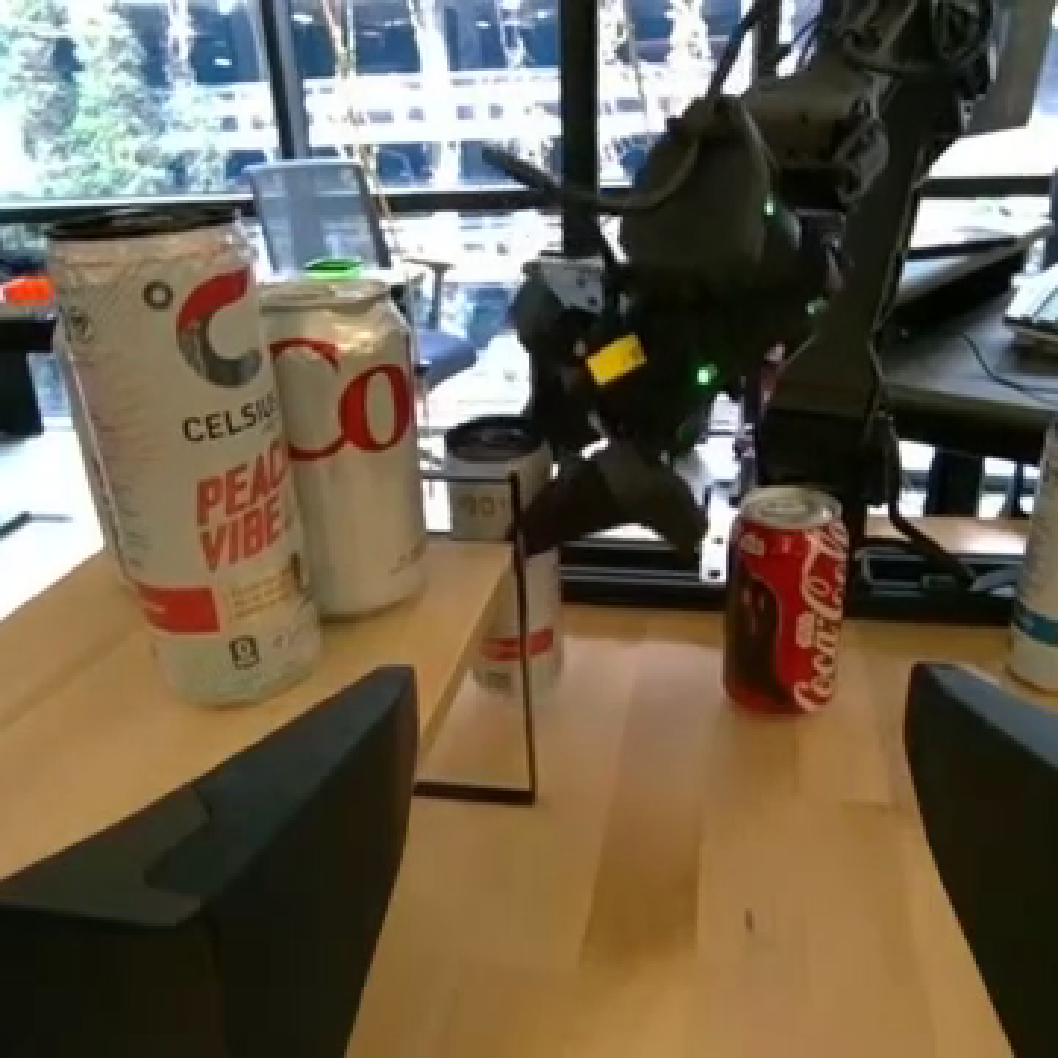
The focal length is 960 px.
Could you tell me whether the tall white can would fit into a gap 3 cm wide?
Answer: Nope.
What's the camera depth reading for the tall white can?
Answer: 28.0 cm.
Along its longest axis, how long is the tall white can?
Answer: 15.8 cm.
